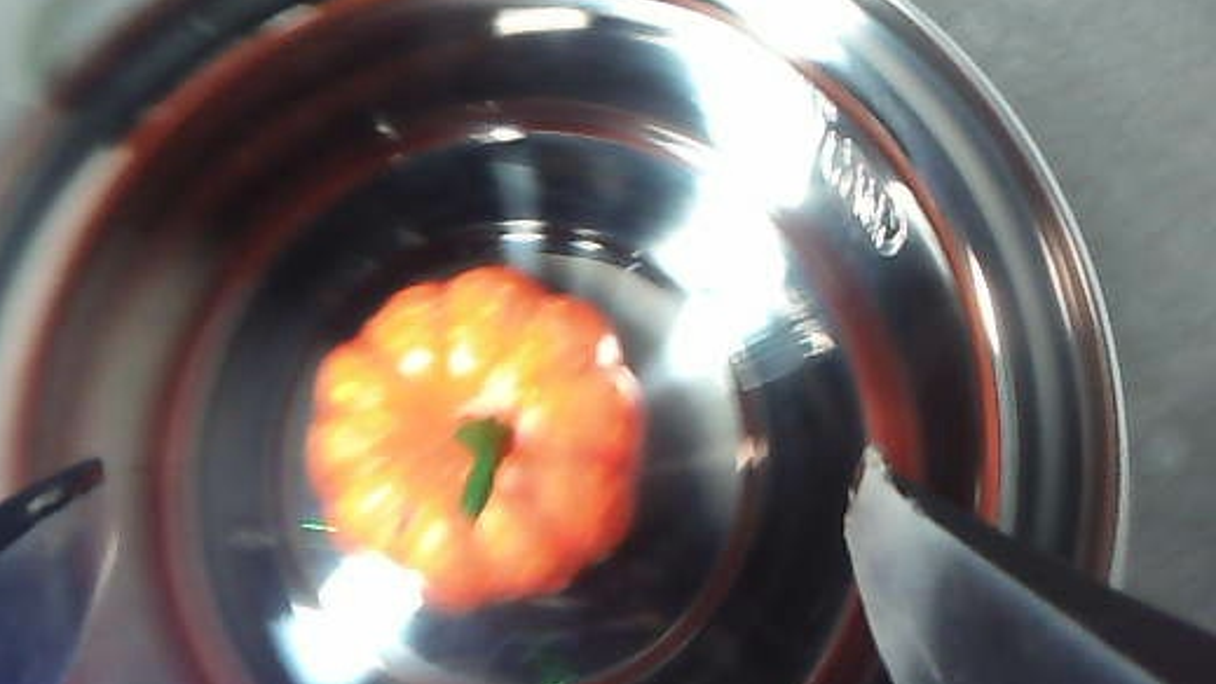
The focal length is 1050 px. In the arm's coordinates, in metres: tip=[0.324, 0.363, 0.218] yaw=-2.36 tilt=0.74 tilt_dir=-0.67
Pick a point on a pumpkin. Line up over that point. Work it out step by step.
Pumpkin: pixel (476, 434)
Going straight down, the gripper lands at: (546, 605)
Error right in the image ≈ -0.010 m
Error up in the image ≈ 0.027 m
Image right, in the arm's axes = (cos(yaw), sin(yaw)) = (cos(-2.36), sin(-2.36)) = (-0.710, -0.704)
Image up, in the arm's axes = (-sin(yaw), cos(yaw)) = (0.704, -0.710)
Move = error right × image right + error up × image up = -0.010 × (-0.710, -0.704) + 0.027 × (0.704, -0.710) = (0.026, -0.012) m
New position = tip + move = (0.324, 0.363) + (0.026, -0.012) = (0.350, 0.351) m
Distance to move = √(0.026² + (-0.012)²) = 0.029 m
Lined up to begin with (within 0.02 m)? 0.029 ≥ 0.02, so no
